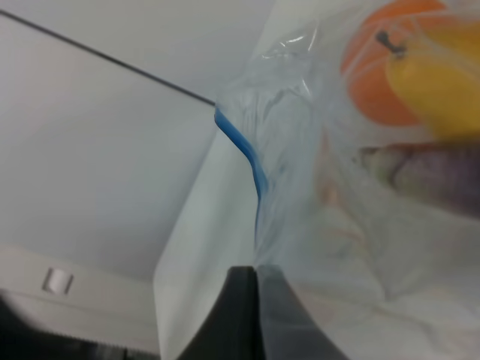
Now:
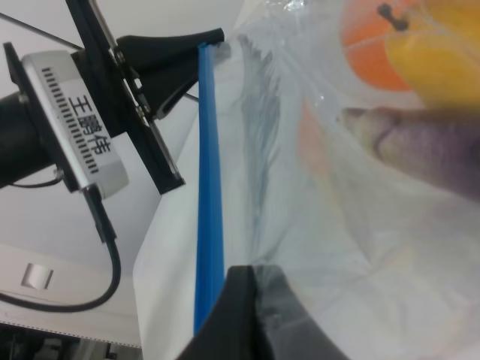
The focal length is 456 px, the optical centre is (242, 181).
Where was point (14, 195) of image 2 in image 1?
[37, 199]
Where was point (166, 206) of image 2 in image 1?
[188, 212]
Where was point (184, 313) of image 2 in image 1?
hidden
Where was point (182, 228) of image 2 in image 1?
[206, 234]
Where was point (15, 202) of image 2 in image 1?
[38, 206]
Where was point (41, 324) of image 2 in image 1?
[60, 328]
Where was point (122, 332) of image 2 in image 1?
[140, 339]
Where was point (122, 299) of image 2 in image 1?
[141, 305]
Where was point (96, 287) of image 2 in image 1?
[115, 292]
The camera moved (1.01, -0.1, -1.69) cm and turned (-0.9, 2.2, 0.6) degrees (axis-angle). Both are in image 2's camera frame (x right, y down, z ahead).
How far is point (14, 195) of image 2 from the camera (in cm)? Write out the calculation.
In image 1: (37, 199)
Lens distortion: small
Without the rotation = (37, 199) rotated by (0.9, -2.2, -0.6) degrees = (16, 194)
Disparity in x = 16 - 14 = 2 px, too small to triangulate
Depth ≈ 77.9 cm
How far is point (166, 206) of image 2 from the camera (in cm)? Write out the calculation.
In image 1: (188, 212)
Lens distortion: small
Without the rotation = (188, 212) rotated by (0.9, -2.2, -0.6) degrees = (171, 206)
Disparity in x = 171 - 166 = 5 px, too small to triangulate
Depth ≈ 71.9 cm
